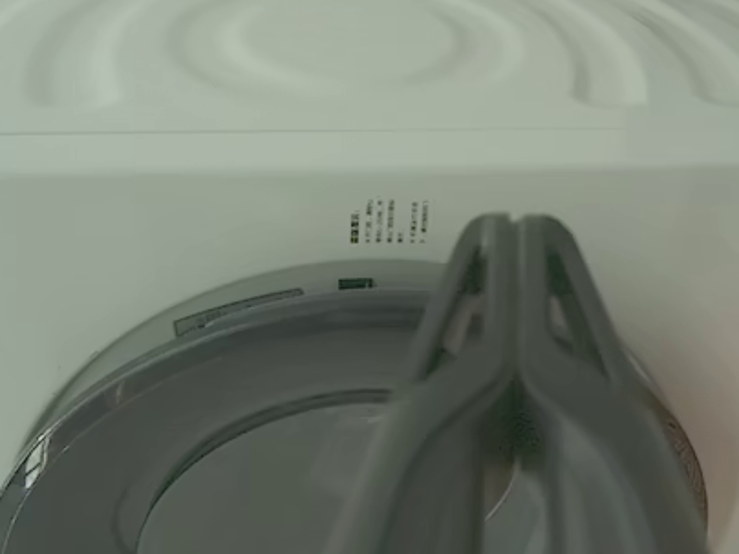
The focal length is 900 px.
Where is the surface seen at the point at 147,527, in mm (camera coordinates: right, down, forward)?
(-147, 167, 630)

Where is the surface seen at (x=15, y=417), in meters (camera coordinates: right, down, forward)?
(-0.222, 0.088, 0.601)

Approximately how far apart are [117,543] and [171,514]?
0.037m

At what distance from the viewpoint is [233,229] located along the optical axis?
527 mm

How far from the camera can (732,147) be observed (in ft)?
1.706

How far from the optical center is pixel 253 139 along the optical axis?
55.8 cm

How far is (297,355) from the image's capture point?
544 millimetres

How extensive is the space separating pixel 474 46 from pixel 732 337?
0.300 m

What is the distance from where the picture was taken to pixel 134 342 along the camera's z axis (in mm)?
562

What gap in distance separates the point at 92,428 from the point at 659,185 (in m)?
0.365

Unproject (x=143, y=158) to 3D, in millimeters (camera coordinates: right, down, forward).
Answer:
(-130, -70, 537)

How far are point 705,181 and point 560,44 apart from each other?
8.72 inches

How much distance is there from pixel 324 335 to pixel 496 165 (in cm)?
14.2

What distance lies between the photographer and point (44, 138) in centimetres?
56.4

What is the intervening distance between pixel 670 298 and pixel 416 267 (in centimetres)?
16.1

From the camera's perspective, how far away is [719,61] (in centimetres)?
66.3

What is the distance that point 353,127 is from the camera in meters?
0.568

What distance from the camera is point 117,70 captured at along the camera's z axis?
2.098 feet
